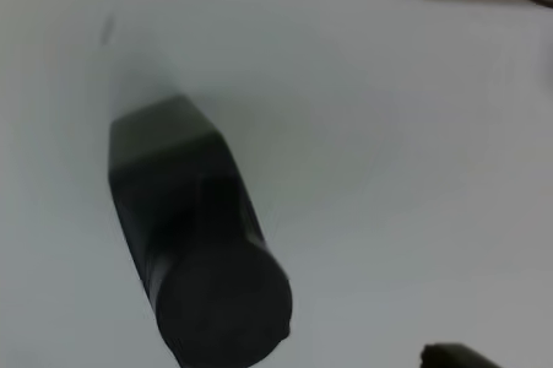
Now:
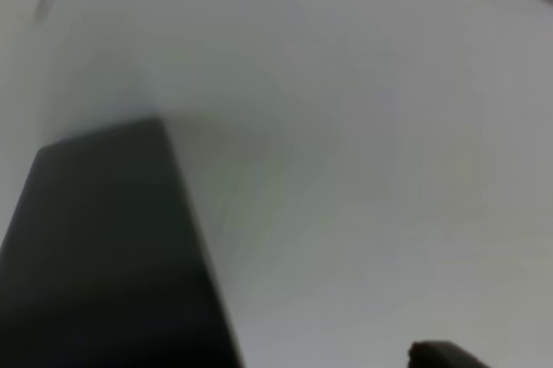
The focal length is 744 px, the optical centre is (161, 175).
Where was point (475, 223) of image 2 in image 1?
[398, 166]
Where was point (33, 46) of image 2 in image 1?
[101, 68]
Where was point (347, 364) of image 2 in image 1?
[323, 270]
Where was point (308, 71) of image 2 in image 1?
[275, 72]
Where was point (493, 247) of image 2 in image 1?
[413, 181]
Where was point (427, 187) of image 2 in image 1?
[362, 143]
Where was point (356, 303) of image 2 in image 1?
[324, 226]
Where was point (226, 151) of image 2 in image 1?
[227, 127]
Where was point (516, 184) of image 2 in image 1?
[423, 137]
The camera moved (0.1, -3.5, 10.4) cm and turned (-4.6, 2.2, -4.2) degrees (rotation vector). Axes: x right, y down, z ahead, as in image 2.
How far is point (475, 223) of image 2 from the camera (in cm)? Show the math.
In image 1: (398, 166)
Lens distortion: small
Without the rotation = (398, 166) rotated by (4.6, -2.2, 4.2) degrees = (370, 123)
Parallax in x = 370 - 475 = -105 px
Pixels from centre = 370 - 161 = 209 px
Depth = (focal length * move right - pixels from centre * move ahead) / parallax = (744 * 0.1 - 209 * 10.4) / (-105) = (74.4 - 2173.6) / (-105) = -2099.2 / (-105) = 20.0 cm
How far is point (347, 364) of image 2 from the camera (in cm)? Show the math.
In image 1: (323, 270)
Lens distortion: small
Without the rotation = (323, 270) rotated by (4.6, -2.2, 4.2) degrees = (287, 220)
Parallax in y = 220 - 364 = -144 px
Pixels from centre = 220 - 175 = 45 px
Depth = (focal length * move down - pixels from centre * move ahead) / parallax = (744 * (-3.5) - 45 * 10.4) / (-144) = (-2604 - 468) / (-144) = -3072 / (-144) = 21.3 cm
